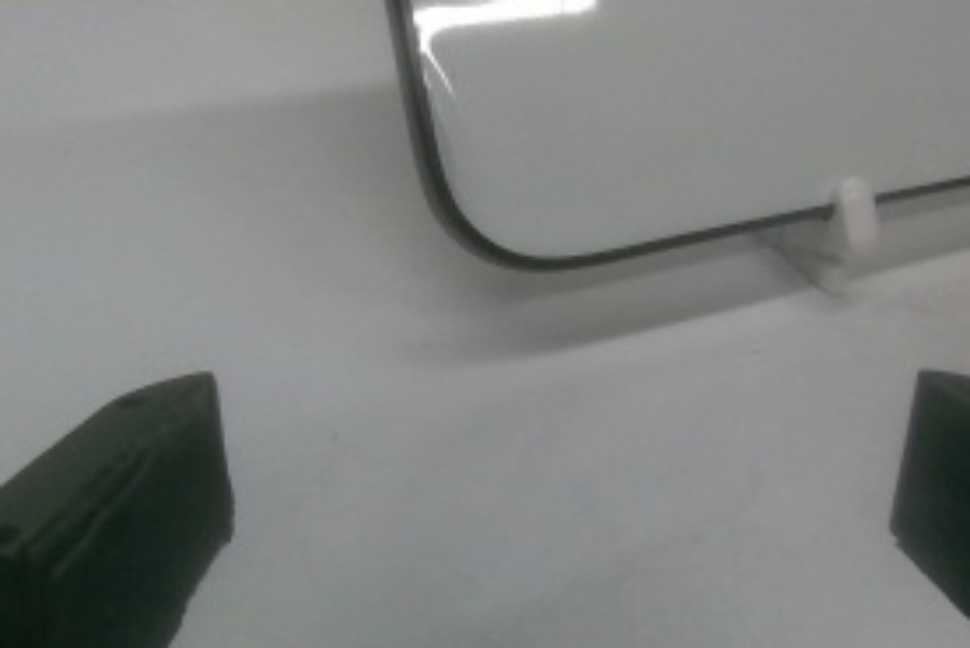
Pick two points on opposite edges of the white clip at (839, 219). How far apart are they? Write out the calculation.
Actual size ≈ 3.3 cm
Edges: (798, 269), (868, 186)
Size in pixels = √((868 − 798)² + (269 − 186)²) = 109 px
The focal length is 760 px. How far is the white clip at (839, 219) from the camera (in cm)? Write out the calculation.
Depth = focal length × actual size ÷ size in pixels = 760 × 3.3 ÷ 109 = 23.0 cm
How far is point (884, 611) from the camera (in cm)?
16.7
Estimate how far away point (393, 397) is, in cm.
20.0
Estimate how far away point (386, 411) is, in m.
0.196
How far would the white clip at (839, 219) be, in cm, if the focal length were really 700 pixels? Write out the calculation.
Depth = focal length × actual size ÷ size in pixels = 700 × 3.3 ÷ 109 = 21.2 cm
